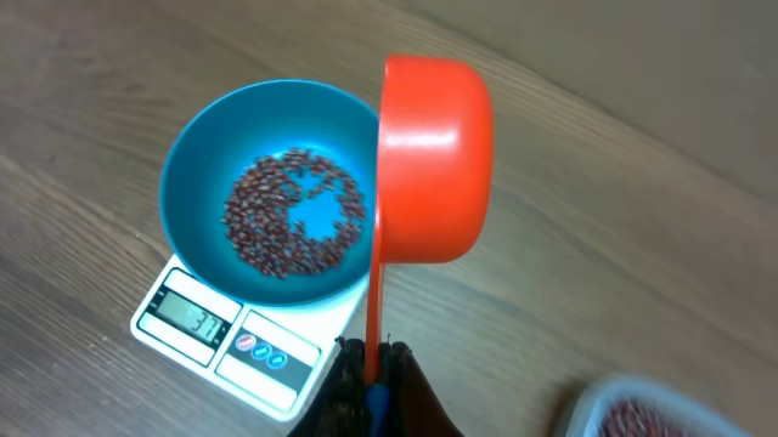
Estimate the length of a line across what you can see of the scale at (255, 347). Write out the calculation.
True span ≈ 15.3 cm
Opposite edges: (167, 263), (330, 352)
Span in pixels = √((330 - 167)² + (352 - 263)²) = 186 px
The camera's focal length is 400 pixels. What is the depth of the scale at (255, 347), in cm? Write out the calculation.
Distance = focal length × true span / span in pixels = 400 × 15.3 / 186 = 32.9 cm
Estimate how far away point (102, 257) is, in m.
0.339
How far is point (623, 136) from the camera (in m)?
0.438
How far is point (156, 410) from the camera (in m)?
0.309
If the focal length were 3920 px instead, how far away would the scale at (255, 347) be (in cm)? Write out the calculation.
Distance = focal length × true span / span in pixels = 3920 × 15.3 / 186 = 322.5 cm
